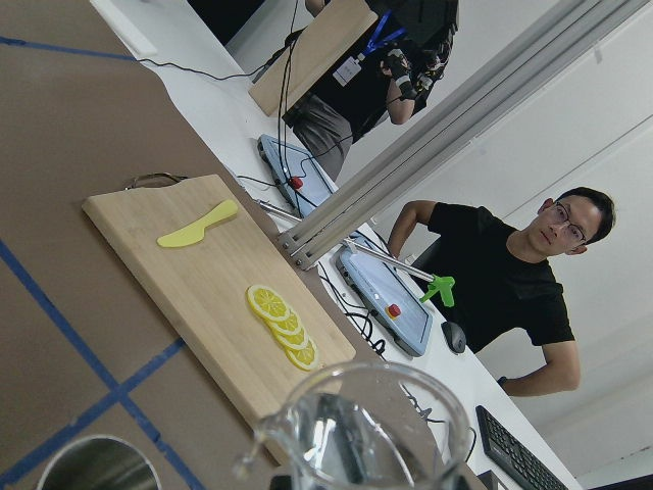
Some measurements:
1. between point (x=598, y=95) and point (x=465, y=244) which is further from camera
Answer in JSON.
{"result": "point (x=598, y=95)"}
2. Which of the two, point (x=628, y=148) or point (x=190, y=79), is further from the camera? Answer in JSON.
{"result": "point (x=628, y=148)"}
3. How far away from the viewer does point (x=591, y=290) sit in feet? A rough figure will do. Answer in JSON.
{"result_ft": 8}
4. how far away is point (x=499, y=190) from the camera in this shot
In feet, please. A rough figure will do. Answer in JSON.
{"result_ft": 8}
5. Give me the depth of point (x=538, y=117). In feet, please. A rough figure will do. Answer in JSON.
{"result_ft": 8}
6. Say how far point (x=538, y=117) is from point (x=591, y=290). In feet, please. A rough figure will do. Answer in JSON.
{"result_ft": 3}
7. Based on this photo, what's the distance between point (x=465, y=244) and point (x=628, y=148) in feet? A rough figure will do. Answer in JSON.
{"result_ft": 4}
